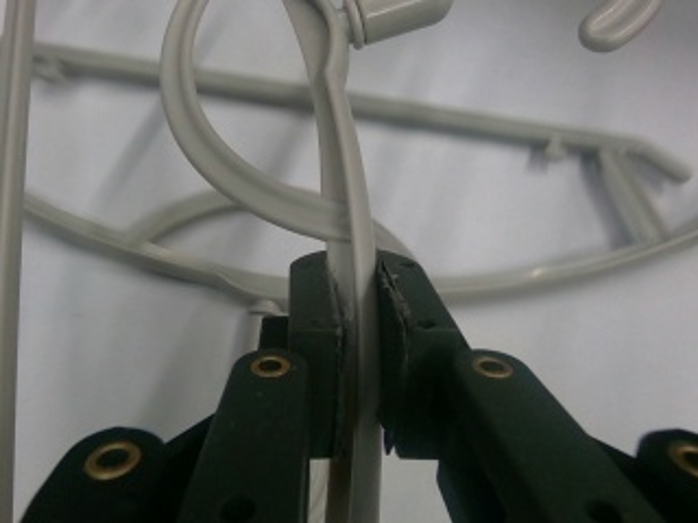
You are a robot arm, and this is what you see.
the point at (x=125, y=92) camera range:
21.4cm
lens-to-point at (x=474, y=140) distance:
22.5cm
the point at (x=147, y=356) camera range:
16.9cm
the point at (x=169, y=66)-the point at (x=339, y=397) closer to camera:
the point at (x=339, y=397)
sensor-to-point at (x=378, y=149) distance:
21.7cm
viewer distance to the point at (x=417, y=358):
7.8cm
